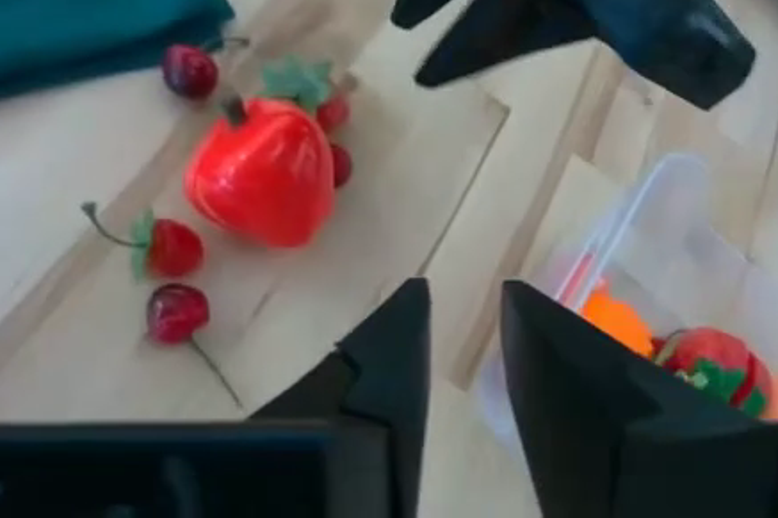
**how wide the big red glossy fruit near x=260, y=168 is?**
approximately 5.5 cm

**Of the two, the small red berry near x=189, y=66 and the big red glossy fruit near x=260, y=168, which is closest to the camera?**
the big red glossy fruit

**Distance of the big red glossy fruit near x=260, y=168 relative to the strawberry near x=166, y=244?**
approximately 5.1 cm

